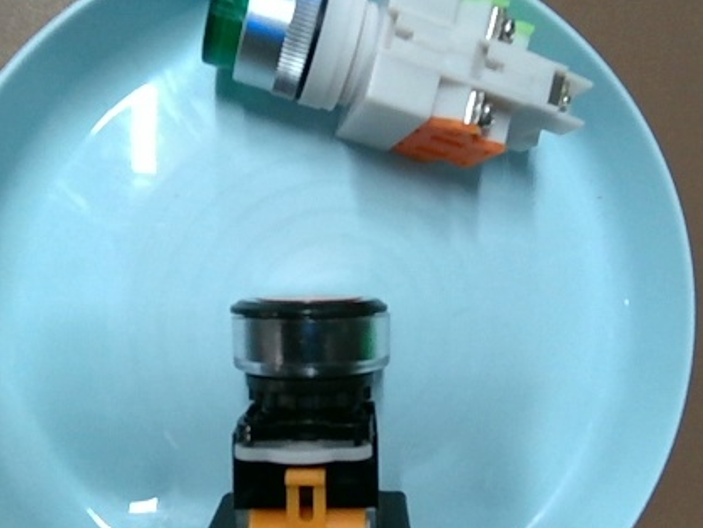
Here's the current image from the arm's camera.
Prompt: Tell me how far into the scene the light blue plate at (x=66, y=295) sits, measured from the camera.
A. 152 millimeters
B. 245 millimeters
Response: A

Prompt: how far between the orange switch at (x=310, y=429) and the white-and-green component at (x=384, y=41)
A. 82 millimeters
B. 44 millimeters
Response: A

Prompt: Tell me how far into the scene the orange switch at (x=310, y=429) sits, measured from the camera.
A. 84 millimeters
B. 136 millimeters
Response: B

